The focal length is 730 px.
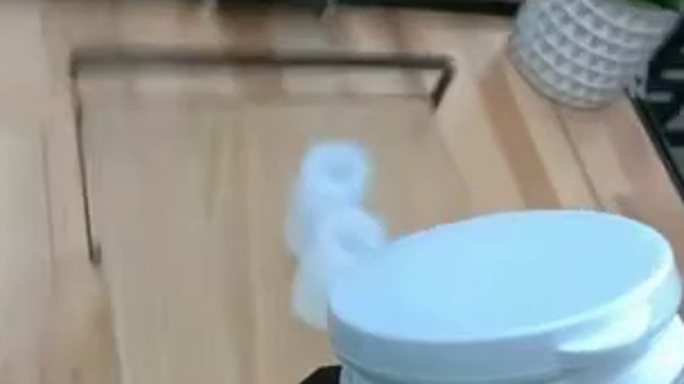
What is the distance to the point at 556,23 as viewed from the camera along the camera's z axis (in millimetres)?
679

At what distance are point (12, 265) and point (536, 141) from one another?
447 mm

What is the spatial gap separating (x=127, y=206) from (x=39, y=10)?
19.8 cm

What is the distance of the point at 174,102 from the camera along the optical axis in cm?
60.8

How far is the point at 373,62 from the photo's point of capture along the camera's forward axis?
0.694 metres

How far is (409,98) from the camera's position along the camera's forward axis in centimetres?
67.7

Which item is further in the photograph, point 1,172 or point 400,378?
point 1,172

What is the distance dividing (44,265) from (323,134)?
23.8 centimetres

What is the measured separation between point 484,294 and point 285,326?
448 millimetres

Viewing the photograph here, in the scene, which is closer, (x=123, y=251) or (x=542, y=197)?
(x=123, y=251)

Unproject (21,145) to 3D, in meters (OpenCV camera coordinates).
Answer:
(-0.221, -0.030, 0.552)

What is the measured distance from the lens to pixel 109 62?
61.8cm

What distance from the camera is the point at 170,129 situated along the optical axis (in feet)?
1.943

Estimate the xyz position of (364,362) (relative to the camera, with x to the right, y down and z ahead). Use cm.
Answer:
(0.2, 1.7, 7.4)

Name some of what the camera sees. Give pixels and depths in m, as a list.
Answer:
- white medicine bottle (502, 315): 0.070 m

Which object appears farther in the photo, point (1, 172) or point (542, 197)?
point (542, 197)

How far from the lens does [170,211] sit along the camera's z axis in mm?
548

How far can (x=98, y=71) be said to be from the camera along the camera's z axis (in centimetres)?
60.9
